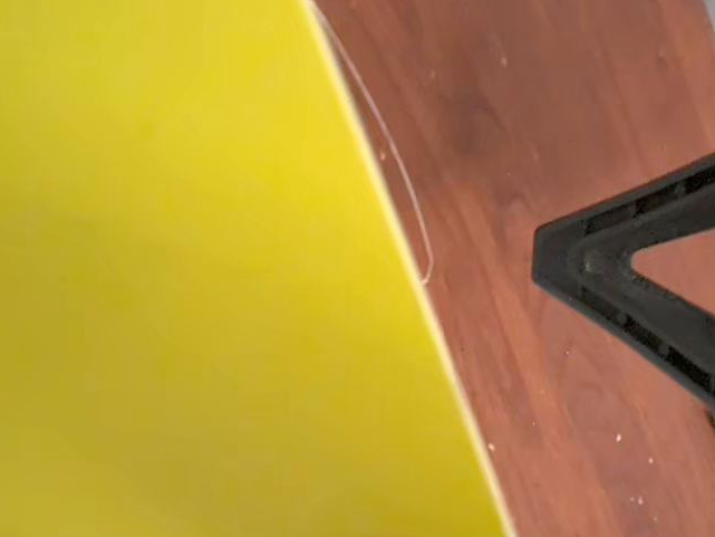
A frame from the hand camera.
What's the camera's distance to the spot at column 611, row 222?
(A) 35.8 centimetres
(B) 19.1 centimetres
B
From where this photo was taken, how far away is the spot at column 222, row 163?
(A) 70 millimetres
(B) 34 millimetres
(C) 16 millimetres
A
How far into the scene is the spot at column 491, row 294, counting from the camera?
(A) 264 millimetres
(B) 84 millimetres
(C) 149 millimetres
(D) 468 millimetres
A
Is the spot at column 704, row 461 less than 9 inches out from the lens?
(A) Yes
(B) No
B
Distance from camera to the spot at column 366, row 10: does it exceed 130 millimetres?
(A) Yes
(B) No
A
